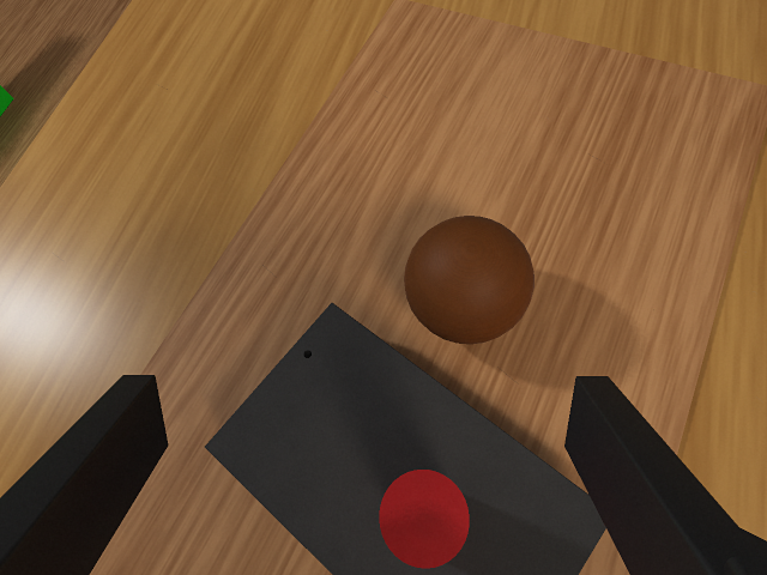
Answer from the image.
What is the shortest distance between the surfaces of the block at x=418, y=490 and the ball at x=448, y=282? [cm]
2.0 centimetres
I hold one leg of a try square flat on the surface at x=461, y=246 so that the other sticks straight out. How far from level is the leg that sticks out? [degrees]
81 deg
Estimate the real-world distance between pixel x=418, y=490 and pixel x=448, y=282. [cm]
10.2 centimetres
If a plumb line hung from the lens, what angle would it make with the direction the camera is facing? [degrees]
25 deg
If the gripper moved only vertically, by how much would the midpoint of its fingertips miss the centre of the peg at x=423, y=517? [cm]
2.7 centimetres
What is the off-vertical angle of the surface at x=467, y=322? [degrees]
27 deg
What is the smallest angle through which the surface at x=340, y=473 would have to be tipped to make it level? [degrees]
0 deg
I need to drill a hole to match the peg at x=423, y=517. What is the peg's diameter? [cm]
2.7 centimetres
